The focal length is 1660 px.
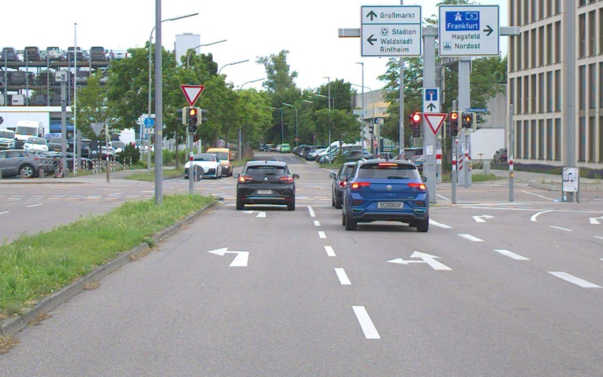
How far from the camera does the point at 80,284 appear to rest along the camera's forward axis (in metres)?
17.4

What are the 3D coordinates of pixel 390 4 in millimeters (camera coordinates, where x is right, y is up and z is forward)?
(3055, 6244, 56558)

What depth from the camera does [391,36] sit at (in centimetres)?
5655

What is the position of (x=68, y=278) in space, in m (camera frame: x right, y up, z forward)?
(-2.44, -0.94, 17.33)

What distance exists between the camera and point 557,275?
22.4 m

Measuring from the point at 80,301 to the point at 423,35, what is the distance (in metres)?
40.9

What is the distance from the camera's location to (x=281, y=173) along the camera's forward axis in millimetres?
47586

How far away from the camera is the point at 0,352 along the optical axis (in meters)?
12.2

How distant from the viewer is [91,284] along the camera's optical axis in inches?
700

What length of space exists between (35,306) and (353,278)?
23.4ft

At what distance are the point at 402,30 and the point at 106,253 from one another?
3537cm

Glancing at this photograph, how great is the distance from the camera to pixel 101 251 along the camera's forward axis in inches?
873

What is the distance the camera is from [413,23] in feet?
186

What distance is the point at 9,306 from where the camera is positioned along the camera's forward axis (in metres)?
13.9

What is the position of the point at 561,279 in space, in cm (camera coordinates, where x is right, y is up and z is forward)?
(334, -116, 2130)
